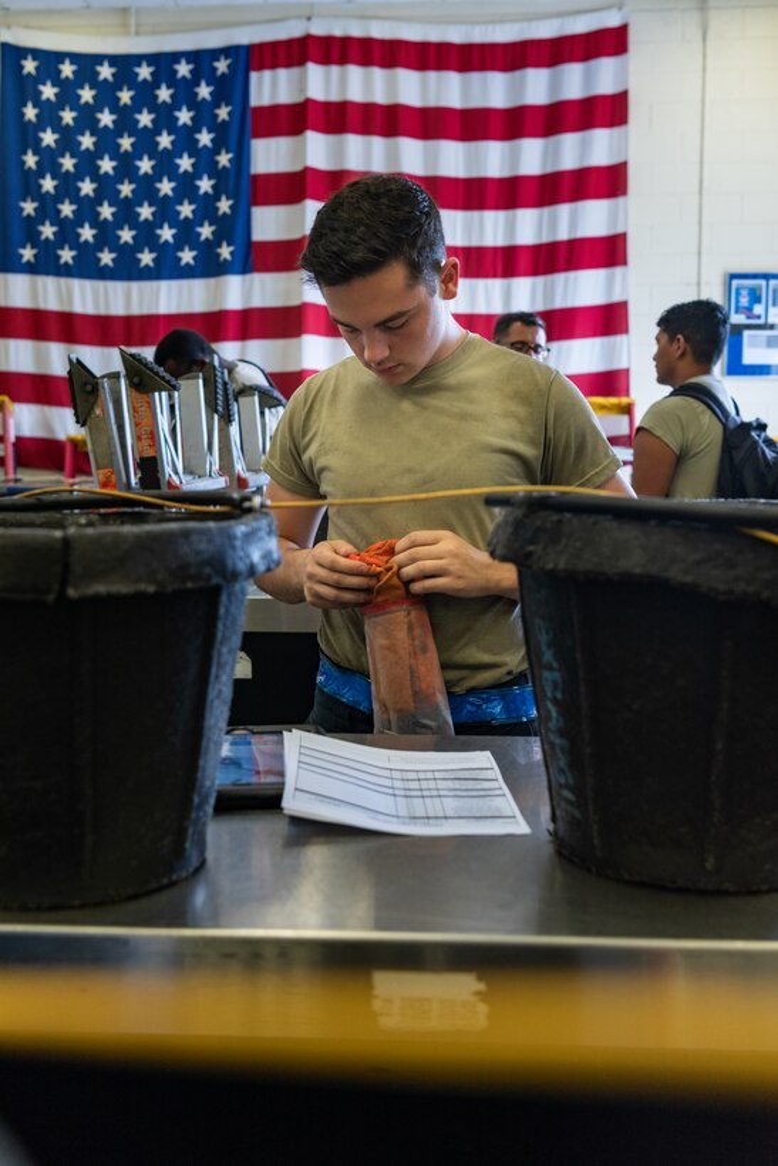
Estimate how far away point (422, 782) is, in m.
0.904
